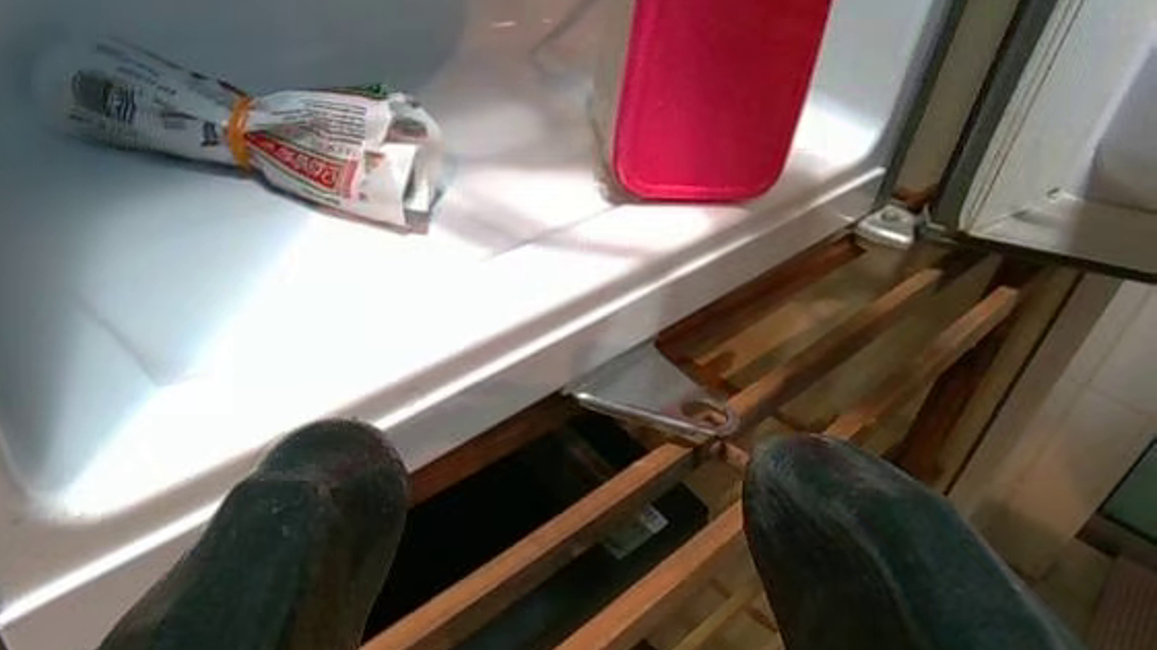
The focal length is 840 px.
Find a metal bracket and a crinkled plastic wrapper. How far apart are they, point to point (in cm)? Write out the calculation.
Metal bracket: at (636, 386), depth: about 26.5 cm
Crinkled plastic wrapper: at (357, 149), depth: about 24.8 cm
Difference across the image: about 11.1 cm
Depth difference = 26.5 - 24.8 = 1.7 cm
Distance = sqrt(difference across the image^2 + depth difference^2) = sqrt(11.1^2 + 1.7^2) = 11.2 cm
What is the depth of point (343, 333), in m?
0.213
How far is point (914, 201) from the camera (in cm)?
38.0
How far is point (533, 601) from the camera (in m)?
0.227
